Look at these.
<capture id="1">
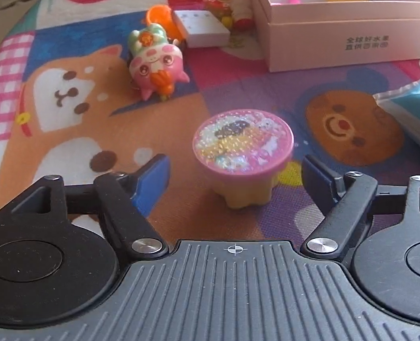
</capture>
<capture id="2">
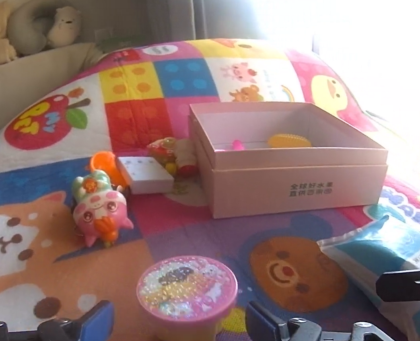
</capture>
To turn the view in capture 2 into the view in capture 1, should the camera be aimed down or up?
Down.

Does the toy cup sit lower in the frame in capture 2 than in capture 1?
Yes.

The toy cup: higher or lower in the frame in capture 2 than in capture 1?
Lower.

